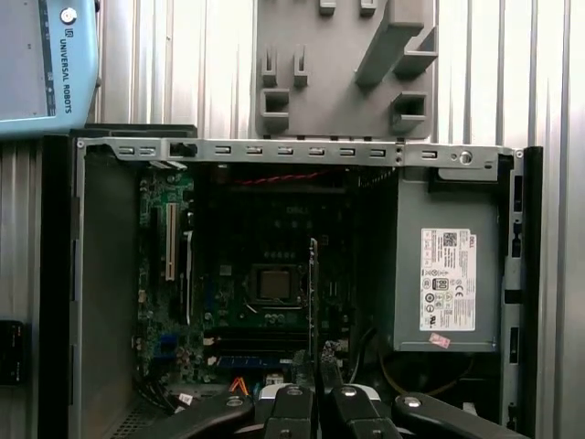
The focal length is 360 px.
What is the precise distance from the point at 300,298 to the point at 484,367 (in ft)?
0.63

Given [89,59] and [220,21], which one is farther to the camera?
[220,21]

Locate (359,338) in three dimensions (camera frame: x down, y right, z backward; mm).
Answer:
(133, 79, -420)

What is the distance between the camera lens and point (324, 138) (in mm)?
426

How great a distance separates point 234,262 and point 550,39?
460 millimetres

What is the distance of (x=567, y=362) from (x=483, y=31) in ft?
1.35

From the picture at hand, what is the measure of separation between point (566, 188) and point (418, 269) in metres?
0.29

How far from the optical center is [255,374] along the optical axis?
39.5 centimetres

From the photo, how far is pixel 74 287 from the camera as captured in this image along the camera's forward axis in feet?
0.86

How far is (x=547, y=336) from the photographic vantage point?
43.1 cm

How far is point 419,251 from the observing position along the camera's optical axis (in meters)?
0.27

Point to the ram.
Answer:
(313, 292)

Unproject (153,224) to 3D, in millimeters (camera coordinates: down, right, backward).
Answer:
(0, -156, -408)

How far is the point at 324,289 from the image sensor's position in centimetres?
41.4

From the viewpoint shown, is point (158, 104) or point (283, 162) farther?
point (158, 104)

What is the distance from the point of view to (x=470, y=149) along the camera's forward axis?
0.26 metres

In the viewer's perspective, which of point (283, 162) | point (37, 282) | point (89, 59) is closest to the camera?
point (283, 162)

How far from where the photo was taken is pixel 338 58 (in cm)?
42.1

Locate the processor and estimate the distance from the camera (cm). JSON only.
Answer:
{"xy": [271, 284], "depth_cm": 40.9}
